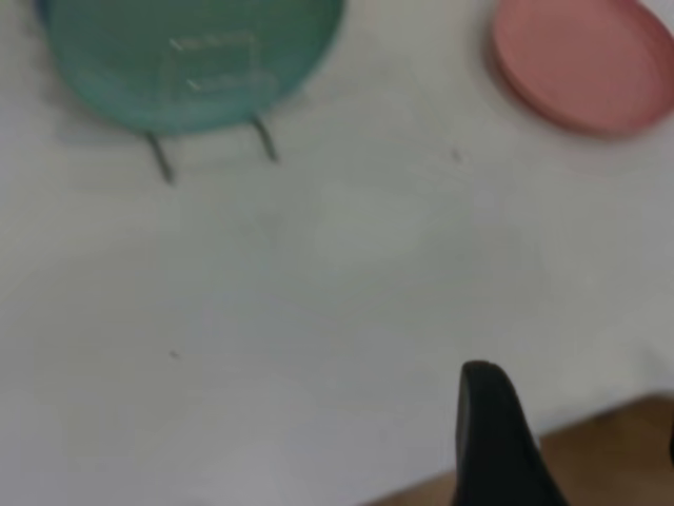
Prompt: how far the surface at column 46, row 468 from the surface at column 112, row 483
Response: ~3.9 centimeters

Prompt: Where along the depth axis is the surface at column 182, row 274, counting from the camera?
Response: ~46.0 centimeters

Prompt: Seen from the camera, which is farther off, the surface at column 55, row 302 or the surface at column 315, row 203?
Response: the surface at column 315, row 203

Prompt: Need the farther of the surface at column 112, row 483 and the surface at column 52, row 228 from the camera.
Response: the surface at column 52, row 228

